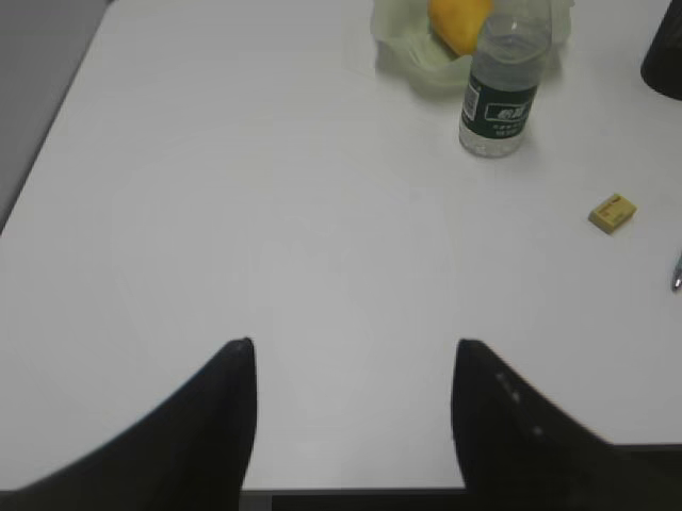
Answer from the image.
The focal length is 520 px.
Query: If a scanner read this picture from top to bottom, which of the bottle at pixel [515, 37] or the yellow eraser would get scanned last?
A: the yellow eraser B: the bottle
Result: A: the yellow eraser
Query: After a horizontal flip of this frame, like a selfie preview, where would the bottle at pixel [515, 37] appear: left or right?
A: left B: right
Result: A: left
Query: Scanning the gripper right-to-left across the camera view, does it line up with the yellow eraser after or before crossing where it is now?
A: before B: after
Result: A: before
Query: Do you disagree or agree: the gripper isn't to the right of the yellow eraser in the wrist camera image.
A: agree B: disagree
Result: A: agree
